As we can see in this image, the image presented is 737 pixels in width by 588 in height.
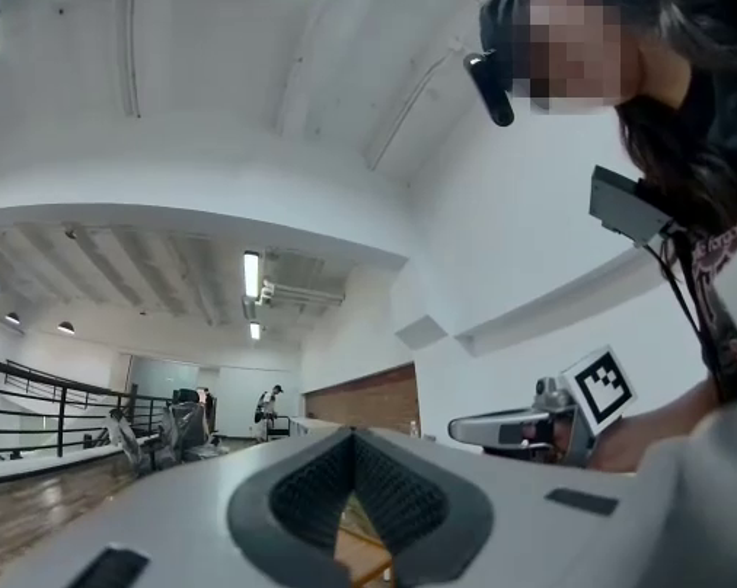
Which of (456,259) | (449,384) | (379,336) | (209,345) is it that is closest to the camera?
(449,384)

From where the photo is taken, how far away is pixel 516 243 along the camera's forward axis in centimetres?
110.2

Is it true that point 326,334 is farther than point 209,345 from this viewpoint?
No

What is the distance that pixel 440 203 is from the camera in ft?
5.734

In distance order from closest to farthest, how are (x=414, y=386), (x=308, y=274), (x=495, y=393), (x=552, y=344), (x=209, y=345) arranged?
(x=552, y=344) < (x=495, y=393) < (x=414, y=386) < (x=308, y=274) < (x=209, y=345)

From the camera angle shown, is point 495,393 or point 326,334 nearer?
point 495,393

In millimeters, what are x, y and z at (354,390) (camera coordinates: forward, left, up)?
(2967, 192, -1396)

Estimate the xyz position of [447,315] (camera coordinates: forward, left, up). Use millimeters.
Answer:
(1461, -543, -138)

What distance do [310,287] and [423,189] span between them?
265.8 cm

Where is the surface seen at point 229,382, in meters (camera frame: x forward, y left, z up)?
(4.704, 3.552, -2.193)

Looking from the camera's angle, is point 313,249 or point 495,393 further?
point 313,249

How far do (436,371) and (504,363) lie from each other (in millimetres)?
468

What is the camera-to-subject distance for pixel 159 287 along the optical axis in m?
3.876

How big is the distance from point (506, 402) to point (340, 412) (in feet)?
9.634

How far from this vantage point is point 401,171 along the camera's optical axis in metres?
2.090

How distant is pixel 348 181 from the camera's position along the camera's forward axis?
1844 millimetres

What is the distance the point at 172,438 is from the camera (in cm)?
169.5

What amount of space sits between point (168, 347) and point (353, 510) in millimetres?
5996

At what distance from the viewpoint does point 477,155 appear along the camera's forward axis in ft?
4.707

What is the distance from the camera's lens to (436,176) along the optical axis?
1.838m

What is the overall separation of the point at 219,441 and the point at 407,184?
385.2cm

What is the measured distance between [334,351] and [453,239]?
2.793 m

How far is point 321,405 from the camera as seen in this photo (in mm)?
4342
